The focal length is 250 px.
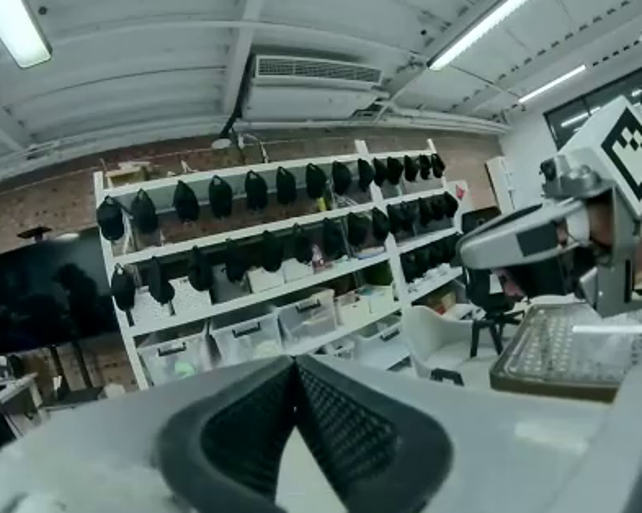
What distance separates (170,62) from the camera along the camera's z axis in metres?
1.31

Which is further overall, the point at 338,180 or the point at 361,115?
the point at 361,115

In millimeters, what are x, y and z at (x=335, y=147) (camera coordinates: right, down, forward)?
(181, -1171, 2523)

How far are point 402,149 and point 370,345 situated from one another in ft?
7.95

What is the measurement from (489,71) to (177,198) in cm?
395.4

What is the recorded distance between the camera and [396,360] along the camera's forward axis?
1931 mm

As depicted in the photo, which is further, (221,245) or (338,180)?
(338,180)

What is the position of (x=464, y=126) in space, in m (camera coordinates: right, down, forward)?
(2.339, -1.979, 3.386)

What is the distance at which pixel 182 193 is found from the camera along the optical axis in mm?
1245

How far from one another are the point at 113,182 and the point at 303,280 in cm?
138.9

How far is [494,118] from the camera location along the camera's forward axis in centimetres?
379.0

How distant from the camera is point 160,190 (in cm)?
130.1

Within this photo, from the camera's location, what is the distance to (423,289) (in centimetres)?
212.0

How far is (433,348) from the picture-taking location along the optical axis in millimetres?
1201

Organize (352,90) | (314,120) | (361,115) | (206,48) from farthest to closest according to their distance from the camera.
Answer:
(361,115) > (314,120) > (352,90) > (206,48)

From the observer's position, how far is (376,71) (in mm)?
1893

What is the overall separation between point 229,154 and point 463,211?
96.88 inches

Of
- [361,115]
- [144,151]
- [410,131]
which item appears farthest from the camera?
[410,131]

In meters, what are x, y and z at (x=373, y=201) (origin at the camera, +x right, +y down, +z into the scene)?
(0.424, -0.431, 1.940)

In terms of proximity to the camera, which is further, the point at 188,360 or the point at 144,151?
the point at 144,151

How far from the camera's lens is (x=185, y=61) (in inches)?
53.67

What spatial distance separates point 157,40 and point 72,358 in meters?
2.52

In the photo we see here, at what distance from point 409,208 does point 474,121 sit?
8.559 feet
